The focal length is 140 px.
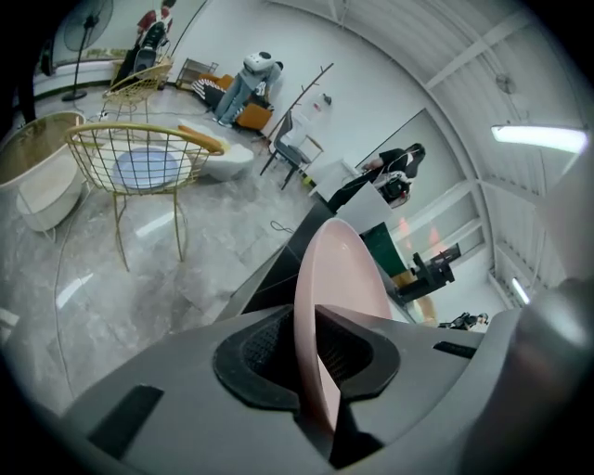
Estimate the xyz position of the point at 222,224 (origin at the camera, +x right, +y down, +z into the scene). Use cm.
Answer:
(-59.5, -8.9, 97.3)

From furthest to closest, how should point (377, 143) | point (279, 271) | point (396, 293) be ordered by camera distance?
1. point (377, 143)
2. point (396, 293)
3. point (279, 271)

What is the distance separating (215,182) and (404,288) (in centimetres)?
148.7

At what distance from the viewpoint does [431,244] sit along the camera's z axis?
2.532m

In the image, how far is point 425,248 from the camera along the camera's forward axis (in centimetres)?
261.0

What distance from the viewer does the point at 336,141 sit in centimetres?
212.0

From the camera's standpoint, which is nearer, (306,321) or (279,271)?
(306,321)

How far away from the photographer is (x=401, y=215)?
8.285 ft

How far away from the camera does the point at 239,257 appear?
0.941 metres

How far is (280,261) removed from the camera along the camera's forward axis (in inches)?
6.80

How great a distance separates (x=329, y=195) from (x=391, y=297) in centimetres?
203.3

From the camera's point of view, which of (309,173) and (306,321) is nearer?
(306,321)

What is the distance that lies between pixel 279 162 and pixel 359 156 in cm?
140.2

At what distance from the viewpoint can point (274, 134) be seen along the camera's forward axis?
87.42 inches

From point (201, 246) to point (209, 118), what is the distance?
2.265m

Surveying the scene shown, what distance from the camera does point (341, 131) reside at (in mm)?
2016

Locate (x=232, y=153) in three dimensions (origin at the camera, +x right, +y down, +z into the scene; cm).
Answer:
(-59.0, -71.1, 102.8)
